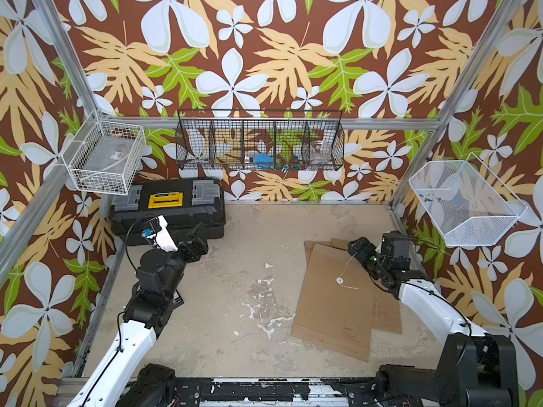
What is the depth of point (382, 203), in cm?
126.4
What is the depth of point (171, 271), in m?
0.578
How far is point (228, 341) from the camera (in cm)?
85.5
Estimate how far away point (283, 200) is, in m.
1.268
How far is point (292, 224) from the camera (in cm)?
115.8
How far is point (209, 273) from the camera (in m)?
1.006
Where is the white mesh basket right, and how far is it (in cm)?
(451, 191), 90.5 cm
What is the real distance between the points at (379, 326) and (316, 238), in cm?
38.8
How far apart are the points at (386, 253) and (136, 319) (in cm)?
60.9
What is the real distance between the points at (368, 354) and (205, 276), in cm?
59.0
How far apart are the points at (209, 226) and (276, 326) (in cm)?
42.4
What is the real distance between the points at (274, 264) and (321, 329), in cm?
28.4
